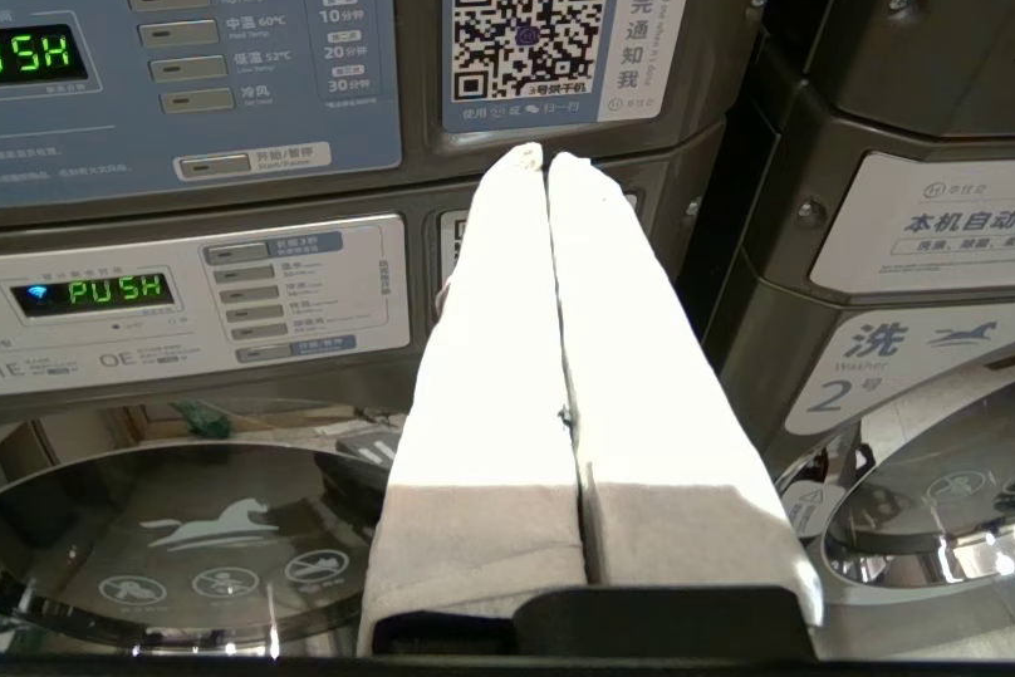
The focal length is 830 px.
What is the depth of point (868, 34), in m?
0.396
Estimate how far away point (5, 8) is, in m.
0.285
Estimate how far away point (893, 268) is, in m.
0.490
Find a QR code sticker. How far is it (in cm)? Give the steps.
Position in the image: (526, 9)
Edge pixels: (452, 35), (601, 31)
Size in pixels = √((601 − 452)² + (35 − 31)²) = 149 px
Physical size ≈ 6.2 cm
Distance = focal length × physical size ÷ size in pixels = 830 × 6.2 ÷ 149 = 34.5 cm
